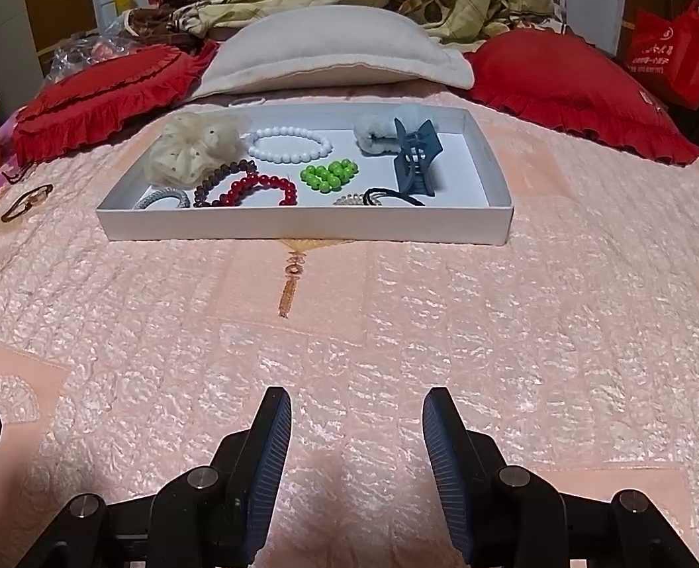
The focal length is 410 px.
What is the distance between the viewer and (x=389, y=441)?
7.36 inches

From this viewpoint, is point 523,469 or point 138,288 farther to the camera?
point 138,288

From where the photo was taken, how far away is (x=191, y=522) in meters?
0.062

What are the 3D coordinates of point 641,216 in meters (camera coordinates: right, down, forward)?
(0.285, -0.069, 0.321)

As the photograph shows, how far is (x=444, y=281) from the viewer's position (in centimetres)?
26.5

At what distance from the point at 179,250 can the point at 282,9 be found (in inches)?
33.00

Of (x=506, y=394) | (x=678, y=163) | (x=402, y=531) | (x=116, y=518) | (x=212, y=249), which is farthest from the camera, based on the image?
(x=678, y=163)

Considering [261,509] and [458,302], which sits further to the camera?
[458,302]

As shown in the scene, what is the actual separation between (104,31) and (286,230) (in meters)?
1.103

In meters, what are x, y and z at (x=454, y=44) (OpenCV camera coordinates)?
(0.278, -0.641, 0.928)

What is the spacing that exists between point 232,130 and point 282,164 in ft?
0.201

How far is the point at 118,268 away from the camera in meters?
0.288

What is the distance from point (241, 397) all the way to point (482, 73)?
1.809 feet

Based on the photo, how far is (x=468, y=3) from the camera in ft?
2.788

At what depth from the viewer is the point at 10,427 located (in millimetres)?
183

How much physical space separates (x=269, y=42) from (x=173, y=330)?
46.1 cm

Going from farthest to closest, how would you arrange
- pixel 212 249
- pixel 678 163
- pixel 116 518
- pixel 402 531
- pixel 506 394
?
1. pixel 678 163
2. pixel 212 249
3. pixel 506 394
4. pixel 402 531
5. pixel 116 518

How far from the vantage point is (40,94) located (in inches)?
19.34

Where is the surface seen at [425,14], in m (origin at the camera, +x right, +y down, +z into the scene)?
(0.200, -0.718, 0.903)

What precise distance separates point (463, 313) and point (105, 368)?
22.7cm

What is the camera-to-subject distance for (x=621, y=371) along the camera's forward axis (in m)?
0.204

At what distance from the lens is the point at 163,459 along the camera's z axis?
179mm
